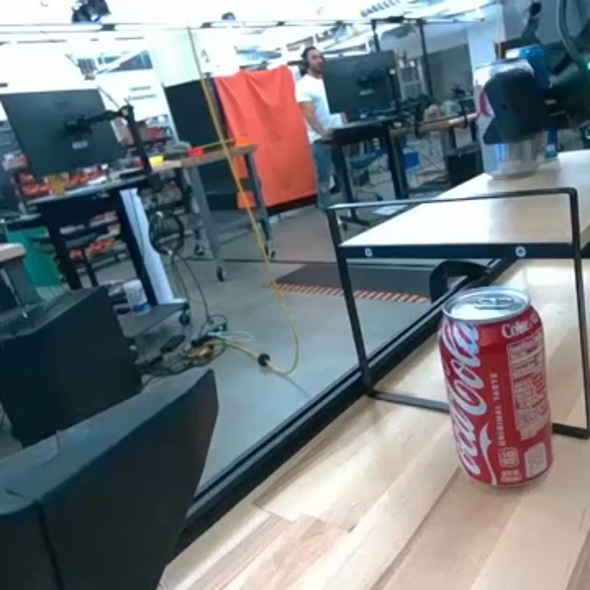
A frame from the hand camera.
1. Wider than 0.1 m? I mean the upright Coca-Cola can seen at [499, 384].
nope
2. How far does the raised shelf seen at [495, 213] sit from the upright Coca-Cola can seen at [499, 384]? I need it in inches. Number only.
6
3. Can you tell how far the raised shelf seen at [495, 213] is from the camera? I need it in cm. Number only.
42
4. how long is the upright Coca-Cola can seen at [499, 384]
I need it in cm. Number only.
13
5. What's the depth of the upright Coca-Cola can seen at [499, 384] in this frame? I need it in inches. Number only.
12
